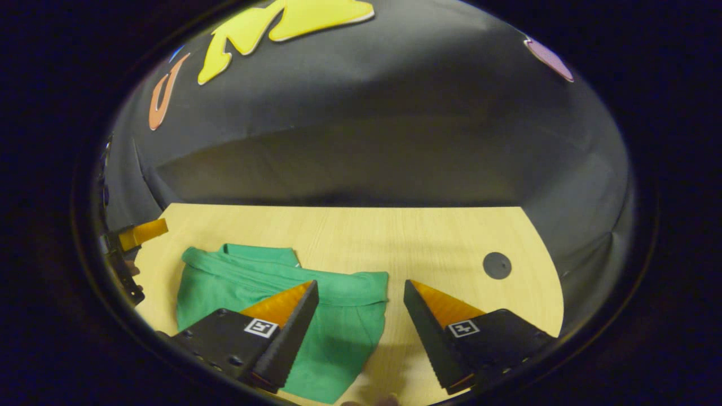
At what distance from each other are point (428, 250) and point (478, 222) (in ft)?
0.43

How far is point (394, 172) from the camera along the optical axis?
0.28 meters

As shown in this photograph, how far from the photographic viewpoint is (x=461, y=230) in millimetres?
281

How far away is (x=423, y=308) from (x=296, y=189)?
30.1cm

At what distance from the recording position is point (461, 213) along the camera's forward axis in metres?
0.32

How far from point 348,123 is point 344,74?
0.08 m

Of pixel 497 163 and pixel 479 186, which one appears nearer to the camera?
pixel 497 163

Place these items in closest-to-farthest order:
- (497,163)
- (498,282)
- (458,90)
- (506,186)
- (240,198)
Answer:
(458,90), (498,282), (497,163), (506,186), (240,198)

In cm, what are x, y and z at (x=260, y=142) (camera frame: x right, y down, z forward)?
(-16.0, -11.6, 23.9)

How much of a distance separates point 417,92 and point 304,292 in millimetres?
262

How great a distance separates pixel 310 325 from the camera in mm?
171

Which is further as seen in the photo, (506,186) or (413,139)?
(506,186)

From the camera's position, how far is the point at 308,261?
25.4cm

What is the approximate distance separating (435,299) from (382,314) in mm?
115

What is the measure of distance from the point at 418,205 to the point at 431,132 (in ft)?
0.54

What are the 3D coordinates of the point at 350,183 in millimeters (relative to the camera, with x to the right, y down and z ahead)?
(-20, -46, 304)

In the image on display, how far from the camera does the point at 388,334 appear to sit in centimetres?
16.0

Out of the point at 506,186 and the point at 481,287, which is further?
the point at 506,186

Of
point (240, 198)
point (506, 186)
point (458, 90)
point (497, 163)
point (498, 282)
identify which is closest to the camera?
point (458, 90)

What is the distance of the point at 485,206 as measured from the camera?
0.32 metres

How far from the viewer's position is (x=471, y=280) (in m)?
0.20

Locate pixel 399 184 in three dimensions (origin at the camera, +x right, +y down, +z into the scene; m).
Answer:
(0.063, -0.044, 0.298)

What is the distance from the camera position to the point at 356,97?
0.609ft
